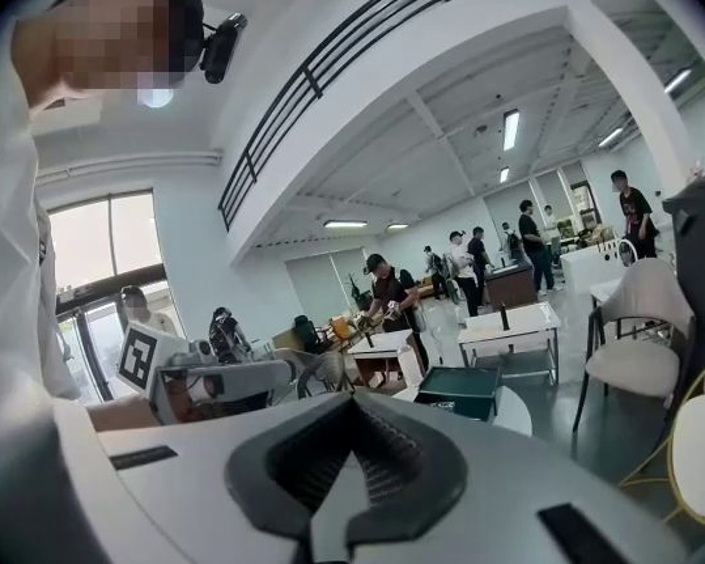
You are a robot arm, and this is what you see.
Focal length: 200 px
The camera's distance to the spot at pixel 348,244 is greater than its distance to the spot at pixel 233,173 by 3.0m.
Measured from the camera, the spot at pixel 230,185 is 3.1m away.
From the lens, the spot at pixel 393,186 is about 3.5m away.
